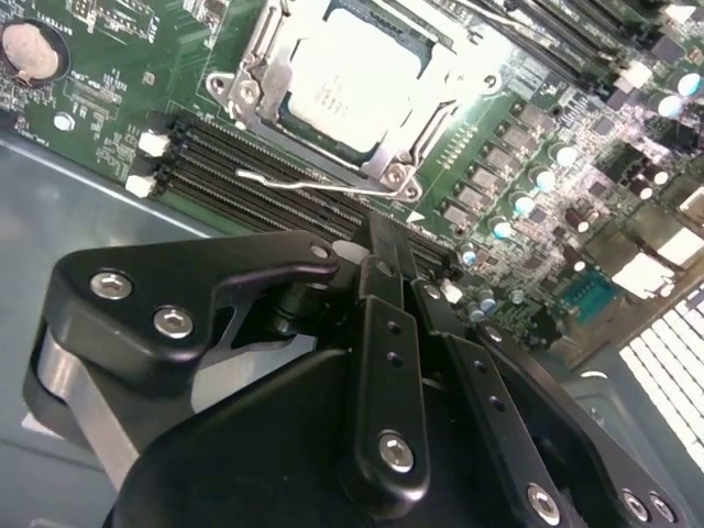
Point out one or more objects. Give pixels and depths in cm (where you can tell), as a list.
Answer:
- cpu (349, 75): 16.8 cm
- thin wire lever (316, 185)

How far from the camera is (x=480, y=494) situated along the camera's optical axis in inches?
2.72

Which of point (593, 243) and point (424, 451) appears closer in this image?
point (424, 451)

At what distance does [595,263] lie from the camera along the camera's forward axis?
0.209m

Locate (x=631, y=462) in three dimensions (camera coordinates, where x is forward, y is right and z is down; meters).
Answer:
(0.088, 0.058, 0.041)

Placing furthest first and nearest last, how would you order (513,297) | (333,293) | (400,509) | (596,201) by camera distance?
(513,297) > (596,201) > (333,293) > (400,509)

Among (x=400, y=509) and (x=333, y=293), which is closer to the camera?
(x=400, y=509)

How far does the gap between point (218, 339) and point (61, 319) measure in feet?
0.102

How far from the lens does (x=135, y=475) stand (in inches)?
2.09

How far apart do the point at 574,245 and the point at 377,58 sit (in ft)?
0.440

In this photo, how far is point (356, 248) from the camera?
137mm

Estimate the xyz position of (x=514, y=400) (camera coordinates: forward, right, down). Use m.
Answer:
(0.103, 0.039, 0.033)

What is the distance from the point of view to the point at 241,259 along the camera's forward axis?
0.306 ft

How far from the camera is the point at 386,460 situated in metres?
0.061

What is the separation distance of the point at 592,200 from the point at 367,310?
0.161m

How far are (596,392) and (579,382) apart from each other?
1.0 centimetres

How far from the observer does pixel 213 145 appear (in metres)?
0.189

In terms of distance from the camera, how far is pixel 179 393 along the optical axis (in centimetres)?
7.0
